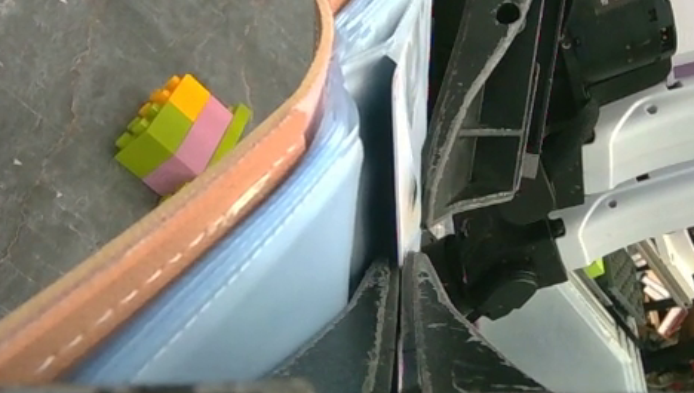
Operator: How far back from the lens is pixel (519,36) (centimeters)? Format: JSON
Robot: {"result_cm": 22.0}
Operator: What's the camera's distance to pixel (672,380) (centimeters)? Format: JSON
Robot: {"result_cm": 308.7}
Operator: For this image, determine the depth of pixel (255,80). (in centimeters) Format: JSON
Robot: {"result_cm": 51.3}
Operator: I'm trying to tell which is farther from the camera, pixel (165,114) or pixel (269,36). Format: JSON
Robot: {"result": "pixel (269,36)"}
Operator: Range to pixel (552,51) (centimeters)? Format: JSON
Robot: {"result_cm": 23.7}
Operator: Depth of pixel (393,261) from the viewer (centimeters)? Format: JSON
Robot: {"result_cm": 13.7}
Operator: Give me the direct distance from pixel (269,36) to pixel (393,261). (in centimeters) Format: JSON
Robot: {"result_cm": 45.3}
